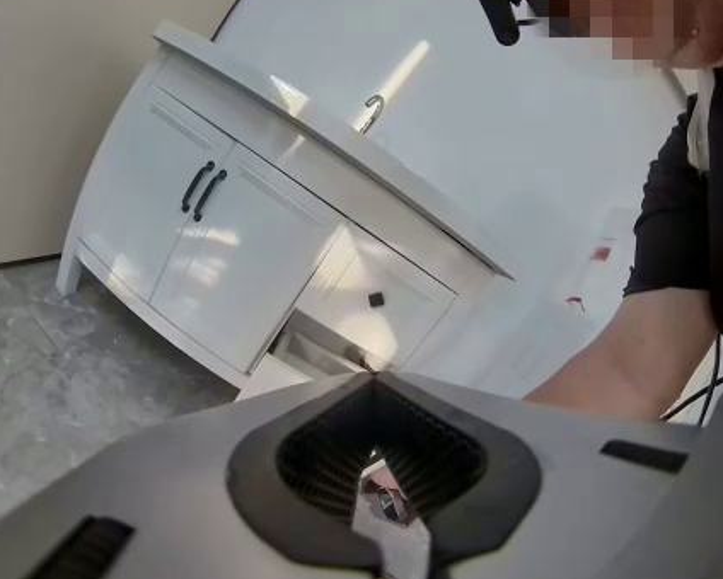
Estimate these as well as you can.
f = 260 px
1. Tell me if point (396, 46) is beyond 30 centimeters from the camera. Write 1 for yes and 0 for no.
1
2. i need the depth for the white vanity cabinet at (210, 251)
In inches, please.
Its depth is about 20.9 inches.
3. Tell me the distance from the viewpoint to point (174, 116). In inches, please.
It's 17.0 inches away.
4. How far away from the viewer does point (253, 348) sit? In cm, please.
It's roughly 60.0 centimeters from the lens.
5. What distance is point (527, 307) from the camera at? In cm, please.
Point (527, 307) sits about 105.3 centimeters away.
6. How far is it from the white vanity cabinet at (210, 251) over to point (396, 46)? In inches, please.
~41.4 inches
